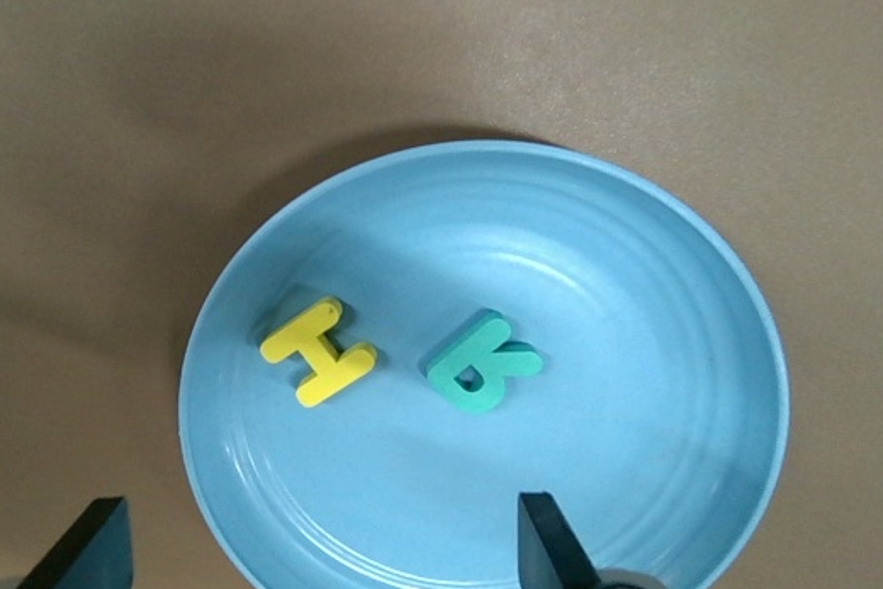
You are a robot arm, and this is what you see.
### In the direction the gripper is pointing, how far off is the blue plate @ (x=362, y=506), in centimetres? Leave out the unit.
8.0

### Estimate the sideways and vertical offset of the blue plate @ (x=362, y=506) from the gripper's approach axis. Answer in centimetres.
right by 0.9 and down by 4.2

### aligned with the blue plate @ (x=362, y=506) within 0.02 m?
no

